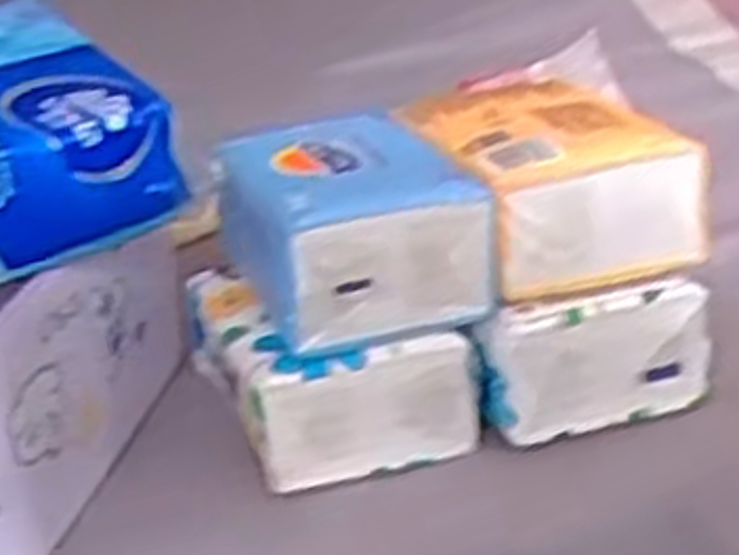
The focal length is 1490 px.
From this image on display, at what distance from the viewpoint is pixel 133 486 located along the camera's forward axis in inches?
25.61

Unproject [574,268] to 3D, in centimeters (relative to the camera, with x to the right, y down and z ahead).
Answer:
(8.4, -0.4, 63.3)

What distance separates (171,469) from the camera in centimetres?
66.9

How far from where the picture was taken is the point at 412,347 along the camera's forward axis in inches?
24.59

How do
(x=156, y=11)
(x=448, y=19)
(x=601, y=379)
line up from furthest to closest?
(x=156, y=11) > (x=448, y=19) > (x=601, y=379)

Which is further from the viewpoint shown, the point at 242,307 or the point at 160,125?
the point at 242,307

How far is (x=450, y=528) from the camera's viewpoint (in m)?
0.617

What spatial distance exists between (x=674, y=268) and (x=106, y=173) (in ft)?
0.799

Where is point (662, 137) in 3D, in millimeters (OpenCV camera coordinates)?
(121, -58, 637)

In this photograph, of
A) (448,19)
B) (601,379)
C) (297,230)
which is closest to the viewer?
(297,230)

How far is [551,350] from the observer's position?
62.6cm

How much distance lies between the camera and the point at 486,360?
640 millimetres

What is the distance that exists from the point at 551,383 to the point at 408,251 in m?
0.086

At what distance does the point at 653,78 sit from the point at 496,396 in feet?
1.534

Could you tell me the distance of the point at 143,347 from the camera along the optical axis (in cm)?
70.3

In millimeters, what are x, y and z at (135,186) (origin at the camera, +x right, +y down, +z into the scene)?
(-94, -37, 597)

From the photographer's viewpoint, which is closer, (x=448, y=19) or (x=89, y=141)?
(x=89, y=141)

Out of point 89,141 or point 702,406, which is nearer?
point 89,141

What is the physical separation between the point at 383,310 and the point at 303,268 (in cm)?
4.2

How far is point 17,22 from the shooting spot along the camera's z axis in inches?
26.12

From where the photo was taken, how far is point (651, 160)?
62.6 cm

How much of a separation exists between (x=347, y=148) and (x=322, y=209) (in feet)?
0.236

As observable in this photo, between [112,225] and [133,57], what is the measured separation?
779 millimetres
